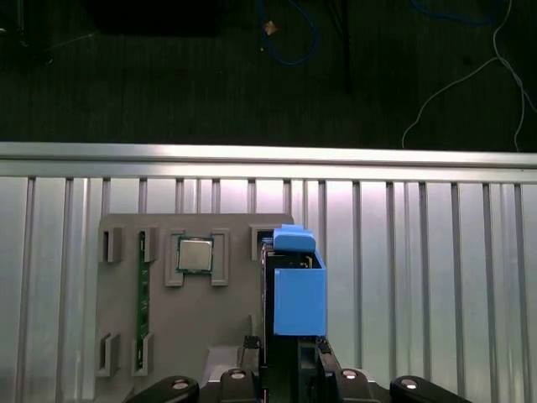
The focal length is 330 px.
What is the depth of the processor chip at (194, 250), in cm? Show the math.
True span: about 3.6 cm
Edges: (194, 273), (195, 238)
Span in the image = sqrt((195 - 194)^2 + (273 - 238)^2) = 35 px
Distance from the camera = focal length * true span / span in the image = 330 * 3.6 / 35 = 33.9 cm
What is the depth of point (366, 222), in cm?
37.6
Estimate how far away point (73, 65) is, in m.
1.159
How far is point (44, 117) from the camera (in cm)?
114.1
